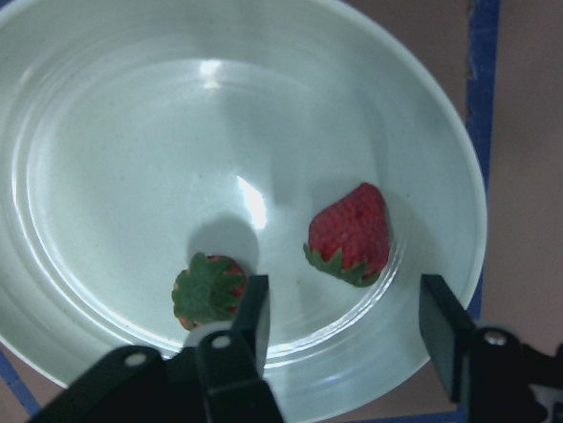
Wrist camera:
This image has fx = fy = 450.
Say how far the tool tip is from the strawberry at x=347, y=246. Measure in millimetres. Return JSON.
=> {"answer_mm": 24}
